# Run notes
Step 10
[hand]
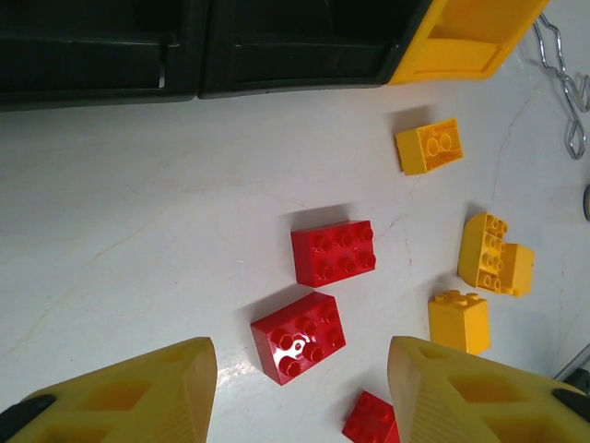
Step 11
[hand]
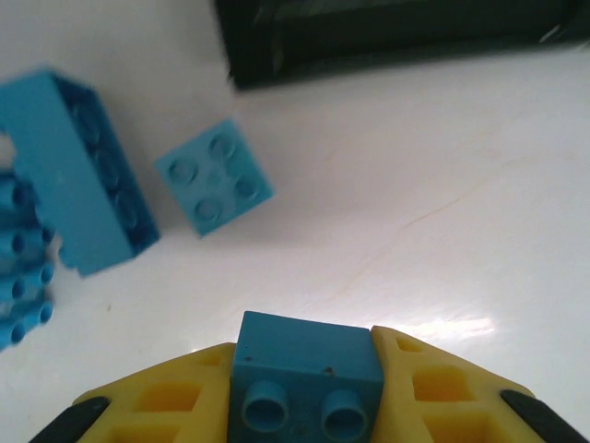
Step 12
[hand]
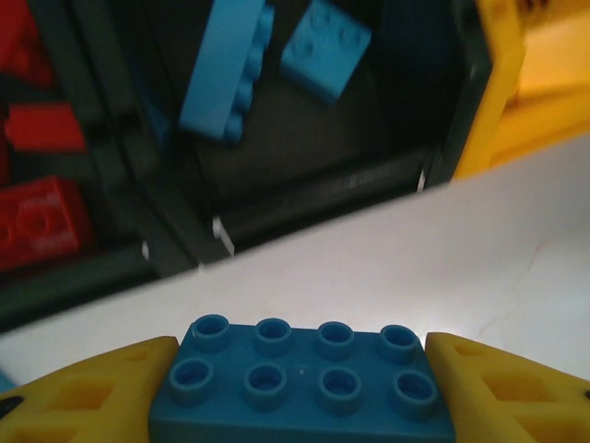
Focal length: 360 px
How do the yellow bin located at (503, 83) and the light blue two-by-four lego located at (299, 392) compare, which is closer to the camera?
the light blue two-by-four lego
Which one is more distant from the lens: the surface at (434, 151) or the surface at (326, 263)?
the surface at (326, 263)
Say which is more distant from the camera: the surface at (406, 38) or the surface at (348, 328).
the surface at (406, 38)
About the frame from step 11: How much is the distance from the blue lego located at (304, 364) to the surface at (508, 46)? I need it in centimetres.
12.0 centimetres
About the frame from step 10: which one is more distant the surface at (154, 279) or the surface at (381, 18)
the surface at (381, 18)
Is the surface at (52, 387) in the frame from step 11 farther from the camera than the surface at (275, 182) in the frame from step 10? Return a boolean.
false
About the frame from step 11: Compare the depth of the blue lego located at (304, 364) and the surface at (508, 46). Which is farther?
the surface at (508, 46)
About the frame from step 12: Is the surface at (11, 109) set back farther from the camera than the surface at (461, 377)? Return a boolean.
true
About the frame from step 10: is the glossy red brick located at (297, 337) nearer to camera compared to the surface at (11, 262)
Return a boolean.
false
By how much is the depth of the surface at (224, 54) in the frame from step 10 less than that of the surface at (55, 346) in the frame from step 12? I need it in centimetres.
3.9 centimetres
